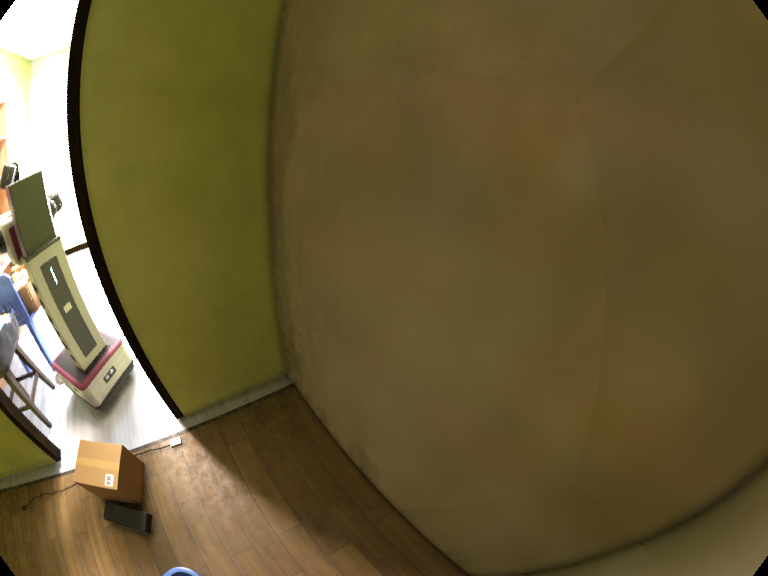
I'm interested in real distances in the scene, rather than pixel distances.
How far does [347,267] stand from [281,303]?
1.896 feet

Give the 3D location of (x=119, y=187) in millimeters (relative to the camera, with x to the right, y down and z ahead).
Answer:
(-744, -283, 508)

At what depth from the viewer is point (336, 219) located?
0.59 m

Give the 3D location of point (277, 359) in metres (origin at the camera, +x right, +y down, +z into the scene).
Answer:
(-0.520, 0.349, 1.282)

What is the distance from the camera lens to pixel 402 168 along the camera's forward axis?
0.41 m

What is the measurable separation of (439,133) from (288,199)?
551mm

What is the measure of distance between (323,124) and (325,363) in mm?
701

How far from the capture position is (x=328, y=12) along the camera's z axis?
0.40 meters

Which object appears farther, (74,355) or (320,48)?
(74,355)

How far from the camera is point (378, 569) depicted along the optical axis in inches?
25.56

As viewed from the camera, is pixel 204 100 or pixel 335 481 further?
pixel 335 481

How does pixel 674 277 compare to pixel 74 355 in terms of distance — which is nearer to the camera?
pixel 674 277

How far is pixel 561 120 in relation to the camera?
217 mm

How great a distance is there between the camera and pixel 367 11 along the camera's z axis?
336 millimetres

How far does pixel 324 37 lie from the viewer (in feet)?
1.44

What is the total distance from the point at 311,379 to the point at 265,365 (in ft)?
1.09

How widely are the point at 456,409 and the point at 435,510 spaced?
477 millimetres

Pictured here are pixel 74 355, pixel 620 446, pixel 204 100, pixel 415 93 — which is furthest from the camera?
pixel 74 355

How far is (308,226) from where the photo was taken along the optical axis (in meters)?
0.70

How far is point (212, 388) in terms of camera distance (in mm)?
1078

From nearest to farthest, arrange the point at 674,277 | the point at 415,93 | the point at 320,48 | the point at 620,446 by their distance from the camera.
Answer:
1. the point at 674,277
2. the point at 620,446
3. the point at 415,93
4. the point at 320,48

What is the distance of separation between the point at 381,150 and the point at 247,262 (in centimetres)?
72.1

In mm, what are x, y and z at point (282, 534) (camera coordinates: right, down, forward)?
(-375, 910, 711)
